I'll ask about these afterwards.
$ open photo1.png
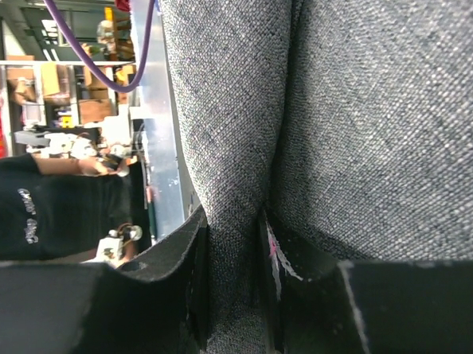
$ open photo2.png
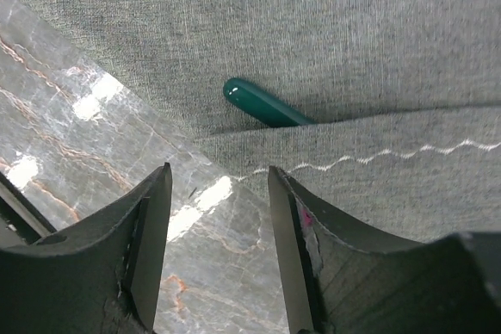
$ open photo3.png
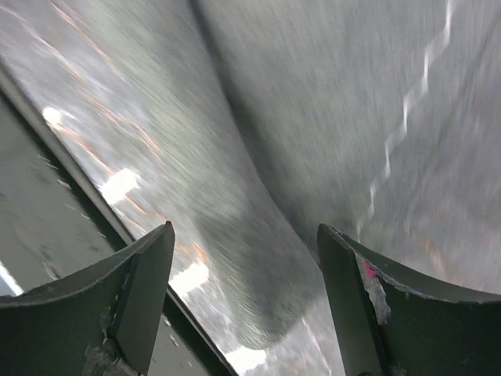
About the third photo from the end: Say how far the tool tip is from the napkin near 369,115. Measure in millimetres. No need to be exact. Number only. 82
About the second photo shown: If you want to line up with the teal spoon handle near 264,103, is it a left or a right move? right
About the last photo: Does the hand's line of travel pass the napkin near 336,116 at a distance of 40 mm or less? nope
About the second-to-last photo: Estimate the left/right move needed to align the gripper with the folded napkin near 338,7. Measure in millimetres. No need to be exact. right by 64
